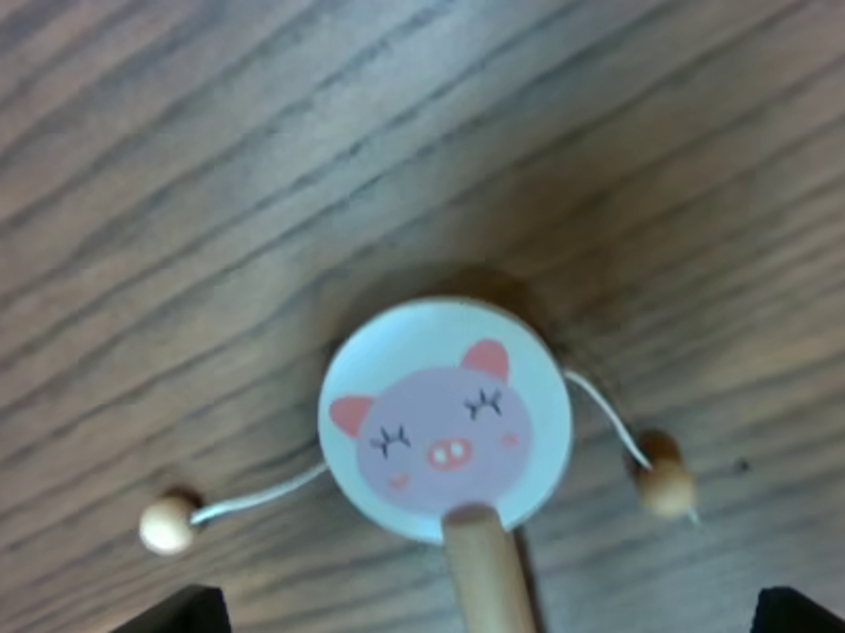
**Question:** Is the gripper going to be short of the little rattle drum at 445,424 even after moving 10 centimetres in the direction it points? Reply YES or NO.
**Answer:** NO.

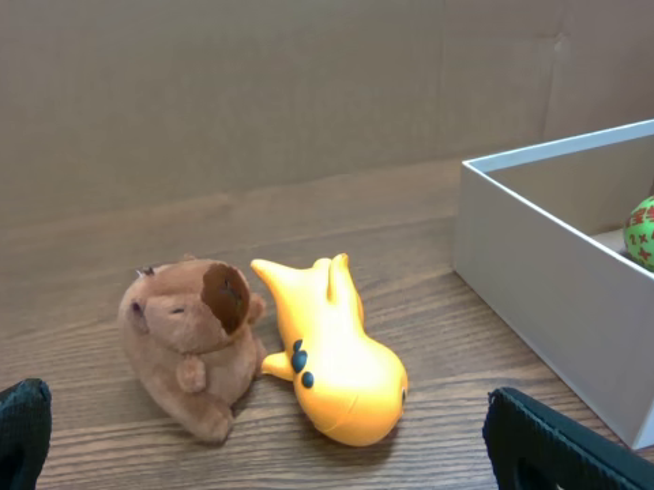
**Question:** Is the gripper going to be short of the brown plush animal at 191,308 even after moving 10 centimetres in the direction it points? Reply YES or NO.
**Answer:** YES.

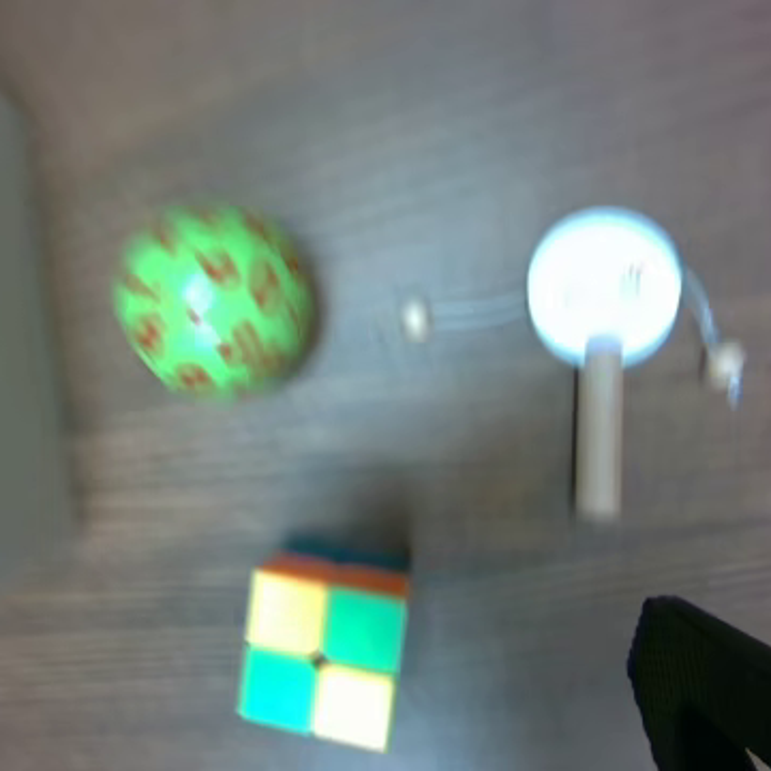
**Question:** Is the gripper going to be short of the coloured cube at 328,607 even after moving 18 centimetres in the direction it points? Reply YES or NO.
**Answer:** NO.

